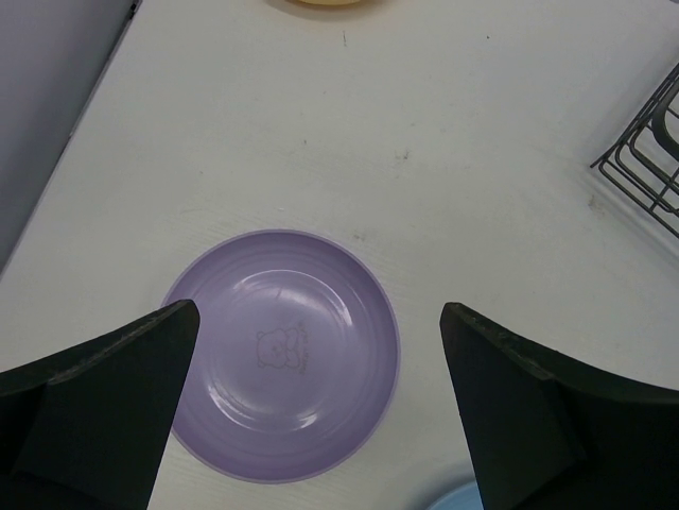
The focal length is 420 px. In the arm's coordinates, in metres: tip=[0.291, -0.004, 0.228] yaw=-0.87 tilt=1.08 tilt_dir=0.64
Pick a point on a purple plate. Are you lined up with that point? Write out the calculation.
Purple plate: pixel (291, 379)
Spot straight below the gripper: (300, 328)
Offset right in the picture: about -0.007 m
Offset up in the picture: about -0.042 m
Picture right, in the arm's axes = (cos(yaw), sin(yaw)) = (cos(-0.87), sin(-0.87)) = (0.645, -0.764)
Picture up, in the arm's axes = (-sin(yaw), cos(yaw)) = (0.764, 0.645)
Move = offset right * picture right + offset up * picture up = -0.007 * (0.645, -0.764) + (-0.042) * (0.764, 0.645) = (-0.037, -0.022) m
New position = tip + move = (0.291, -0.004) + (-0.037, -0.022) = (0.254, -0.026) m
Distance to move = sqrt((-0.037)^2 + (-0.022)^2) = 0.043 m
Lined up (within 0.02 m)? 0.043 >= 0.02, so no
